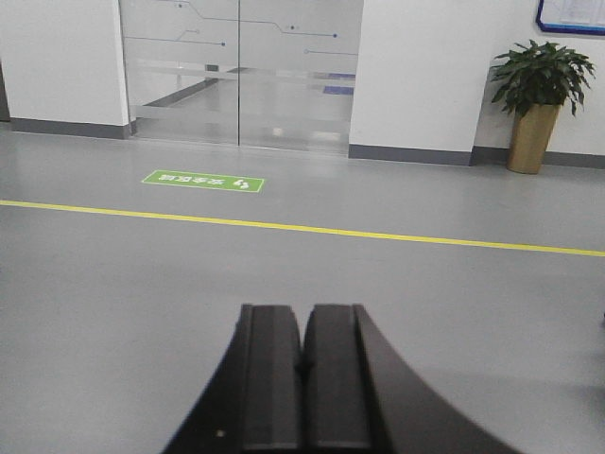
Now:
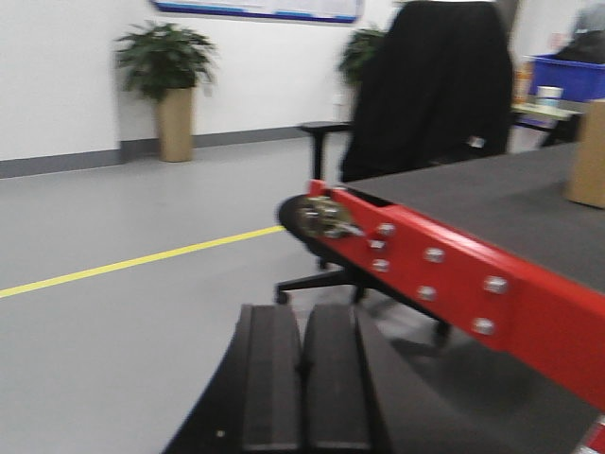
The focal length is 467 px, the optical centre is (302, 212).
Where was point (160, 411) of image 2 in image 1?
[196, 358]
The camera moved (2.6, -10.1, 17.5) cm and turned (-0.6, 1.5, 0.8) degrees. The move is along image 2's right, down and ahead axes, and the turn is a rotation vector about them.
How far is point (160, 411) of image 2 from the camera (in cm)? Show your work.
Match in image 1: (196, 358)
Lens distortion: small
Without the rotation = (196, 358) rotated by (0.6, -1.5, -0.8) degrees = (185, 355)
Parallax in y = 355 - 411 = -56 px
Pixels from centre = 355 - 212 = 143 px
Depth = (focal length * move down - pixels from centre * move ahead) / parallax = (467 * (-10.1) - 143 * 17.5) / (-56) = (-4716.7 - 2502.5) / (-56) = -7219.2 / (-56) = 128.9 cm
